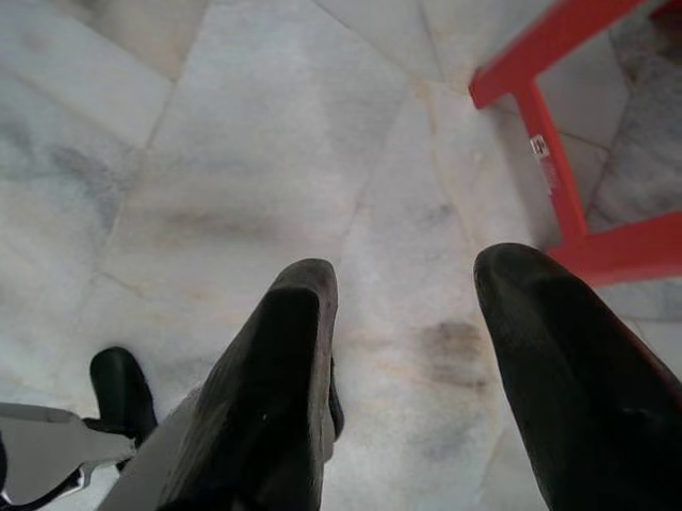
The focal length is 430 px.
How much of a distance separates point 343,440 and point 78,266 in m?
0.470

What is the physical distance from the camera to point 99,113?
2.091 feet

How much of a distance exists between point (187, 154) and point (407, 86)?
34.6cm

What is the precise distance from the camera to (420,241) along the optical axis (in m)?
0.644

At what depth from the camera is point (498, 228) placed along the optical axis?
0.646 metres

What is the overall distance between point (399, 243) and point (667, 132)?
1.450ft

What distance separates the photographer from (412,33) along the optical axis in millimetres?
648

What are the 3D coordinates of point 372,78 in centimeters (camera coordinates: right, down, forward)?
(5.0, -25.9, 64.6)

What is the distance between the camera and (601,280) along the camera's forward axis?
0.504 meters

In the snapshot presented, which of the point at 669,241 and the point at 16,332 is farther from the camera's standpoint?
the point at 16,332

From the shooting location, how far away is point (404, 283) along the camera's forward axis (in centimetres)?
64.4

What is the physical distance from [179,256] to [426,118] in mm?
422

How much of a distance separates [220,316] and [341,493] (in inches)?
12.64

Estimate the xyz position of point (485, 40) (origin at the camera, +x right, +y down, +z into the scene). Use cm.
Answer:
(22.2, -31.7, 64.9)

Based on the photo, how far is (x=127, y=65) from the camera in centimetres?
63.9

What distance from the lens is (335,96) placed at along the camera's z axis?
64.5 cm

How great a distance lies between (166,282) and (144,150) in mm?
199

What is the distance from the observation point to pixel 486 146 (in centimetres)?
64.7

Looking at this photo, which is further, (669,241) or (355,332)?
(355,332)

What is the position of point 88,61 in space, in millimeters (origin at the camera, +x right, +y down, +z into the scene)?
(-374, -282, 639)
